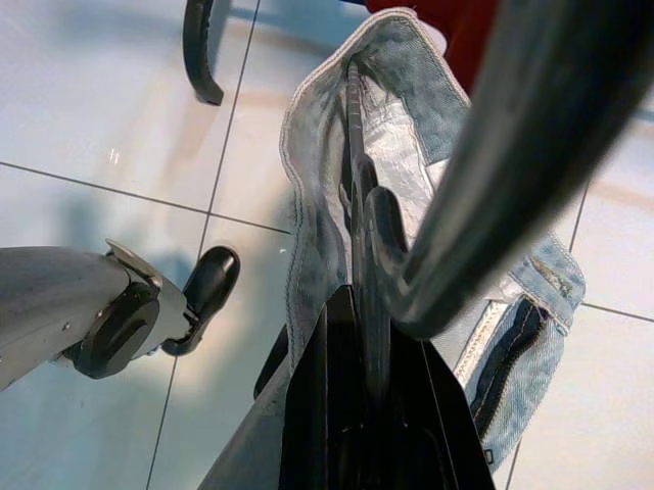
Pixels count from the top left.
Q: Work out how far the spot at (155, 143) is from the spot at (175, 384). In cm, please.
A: 38.8 centimeters
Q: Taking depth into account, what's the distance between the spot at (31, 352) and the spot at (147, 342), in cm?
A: 14.4 centimeters
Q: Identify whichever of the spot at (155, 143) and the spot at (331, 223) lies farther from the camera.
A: the spot at (155, 143)
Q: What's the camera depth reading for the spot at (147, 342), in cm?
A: 37.3 centimeters
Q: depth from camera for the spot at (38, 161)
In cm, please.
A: 65.6 centimeters
